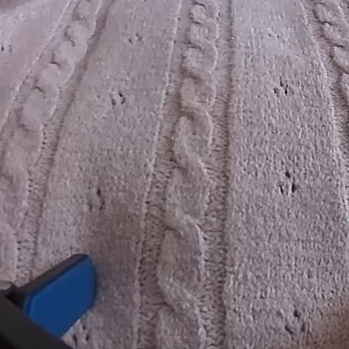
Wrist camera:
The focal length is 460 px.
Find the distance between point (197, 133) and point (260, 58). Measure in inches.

2.2

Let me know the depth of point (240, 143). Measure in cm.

17.3

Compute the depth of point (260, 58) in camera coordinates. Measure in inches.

8.2

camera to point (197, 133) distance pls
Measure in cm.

17.9

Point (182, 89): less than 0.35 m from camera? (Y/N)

Y

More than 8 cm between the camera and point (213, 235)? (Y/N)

Y

